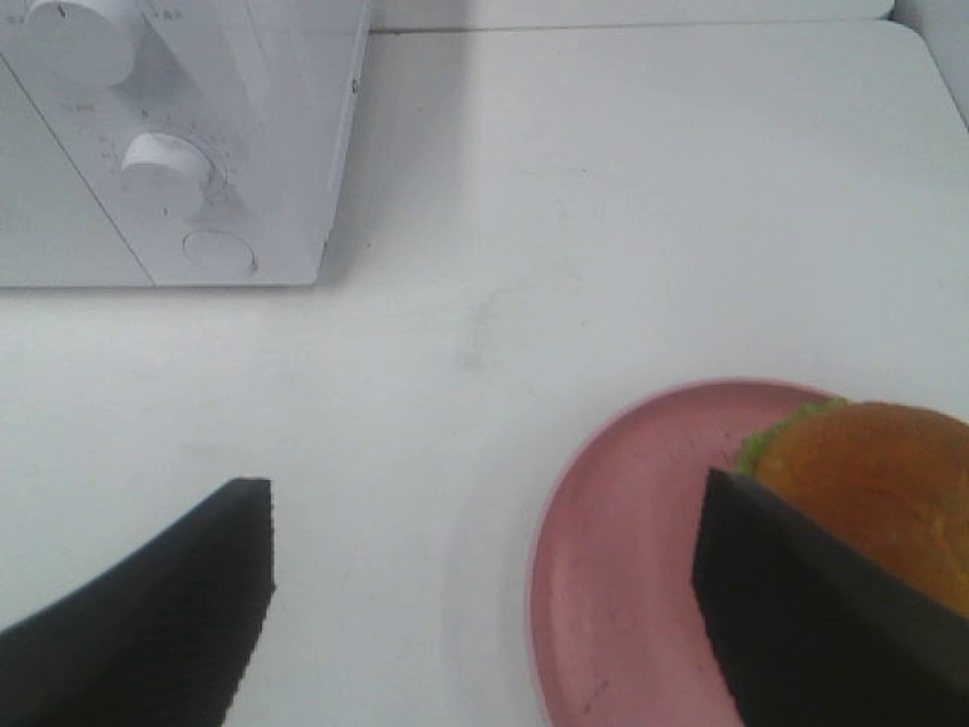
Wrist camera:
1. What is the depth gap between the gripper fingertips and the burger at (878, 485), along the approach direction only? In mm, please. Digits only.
121
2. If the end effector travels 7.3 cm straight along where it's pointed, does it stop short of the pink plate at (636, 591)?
yes
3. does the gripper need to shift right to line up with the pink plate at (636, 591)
yes
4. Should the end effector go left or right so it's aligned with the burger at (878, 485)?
right
